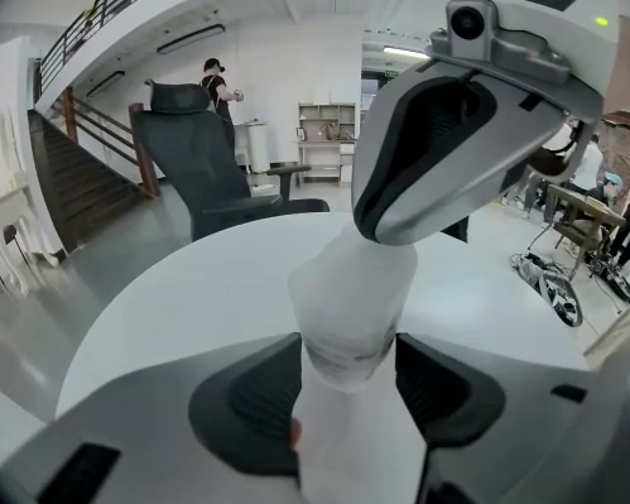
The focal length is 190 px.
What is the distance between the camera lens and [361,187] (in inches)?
3.04

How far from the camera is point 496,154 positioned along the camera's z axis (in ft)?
0.15

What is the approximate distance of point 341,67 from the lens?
2.31 metres

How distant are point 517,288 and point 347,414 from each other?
22.3 cm

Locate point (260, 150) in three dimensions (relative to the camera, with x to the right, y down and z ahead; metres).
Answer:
(-0.906, -1.595, 2.825)

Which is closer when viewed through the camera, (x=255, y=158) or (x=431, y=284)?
(x=431, y=284)

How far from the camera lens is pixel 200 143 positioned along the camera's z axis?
0.72 meters

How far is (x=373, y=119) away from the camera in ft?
0.28

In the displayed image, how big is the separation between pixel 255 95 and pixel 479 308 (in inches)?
146.69

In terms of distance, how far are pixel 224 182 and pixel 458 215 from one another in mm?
965

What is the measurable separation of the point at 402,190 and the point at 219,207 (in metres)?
0.56

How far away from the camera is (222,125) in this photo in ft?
2.84

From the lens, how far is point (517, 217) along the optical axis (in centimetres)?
179.3

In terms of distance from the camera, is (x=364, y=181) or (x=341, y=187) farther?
(x=341, y=187)

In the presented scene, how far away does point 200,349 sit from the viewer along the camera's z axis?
0.15m

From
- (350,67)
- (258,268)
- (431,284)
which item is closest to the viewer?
(431,284)

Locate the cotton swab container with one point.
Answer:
[357,464]

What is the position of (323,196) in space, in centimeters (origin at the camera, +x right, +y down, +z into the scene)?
(11.4, -78.9, 263.7)
